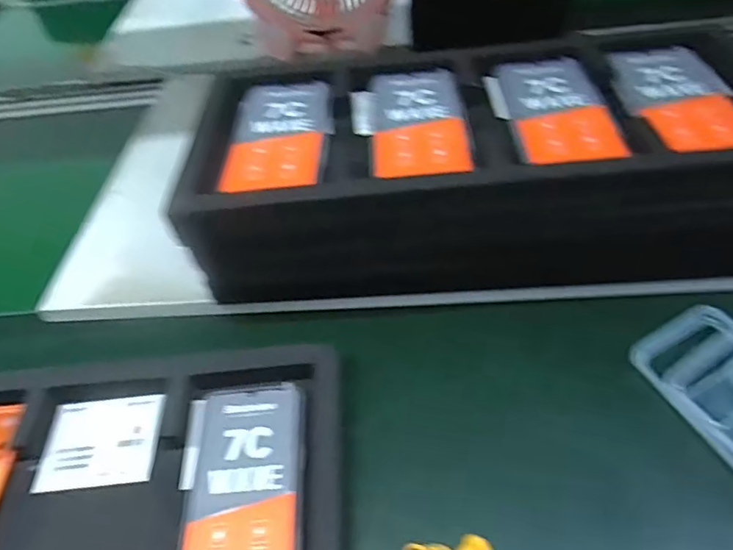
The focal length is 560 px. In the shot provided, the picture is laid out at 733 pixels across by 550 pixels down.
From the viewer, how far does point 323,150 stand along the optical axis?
18.05 inches

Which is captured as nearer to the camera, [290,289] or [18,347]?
[290,289]

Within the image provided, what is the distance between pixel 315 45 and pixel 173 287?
464 mm

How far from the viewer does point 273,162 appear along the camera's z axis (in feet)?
1.46

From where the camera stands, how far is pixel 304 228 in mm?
415

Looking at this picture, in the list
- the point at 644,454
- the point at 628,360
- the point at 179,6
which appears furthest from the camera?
the point at 179,6

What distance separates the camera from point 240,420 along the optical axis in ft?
1.38

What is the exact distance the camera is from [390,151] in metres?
0.44

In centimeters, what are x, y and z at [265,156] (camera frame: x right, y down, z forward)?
(-8.2, -9.6, 45.2)

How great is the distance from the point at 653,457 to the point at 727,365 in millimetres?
99

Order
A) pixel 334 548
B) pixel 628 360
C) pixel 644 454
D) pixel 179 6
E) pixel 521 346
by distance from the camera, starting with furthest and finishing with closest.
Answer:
pixel 179 6, pixel 521 346, pixel 628 360, pixel 644 454, pixel 334 548

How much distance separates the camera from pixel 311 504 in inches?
14.77

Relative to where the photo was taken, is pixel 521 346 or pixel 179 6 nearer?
pixel 521 346

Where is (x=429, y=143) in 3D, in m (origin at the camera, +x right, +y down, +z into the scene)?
(0.051, -0.106, 0.448)

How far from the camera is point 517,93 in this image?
0.49 meters

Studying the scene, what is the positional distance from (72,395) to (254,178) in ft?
0.78

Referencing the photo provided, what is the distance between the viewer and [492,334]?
49.8cm

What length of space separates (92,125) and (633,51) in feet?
2.83

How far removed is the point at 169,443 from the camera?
1.406 feet

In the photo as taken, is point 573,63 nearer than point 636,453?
No

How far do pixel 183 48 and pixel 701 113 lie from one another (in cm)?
75.3

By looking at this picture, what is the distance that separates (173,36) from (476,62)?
1.994 feet

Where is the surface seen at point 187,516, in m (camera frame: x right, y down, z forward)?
(-0.122, 0.165, 0.380)
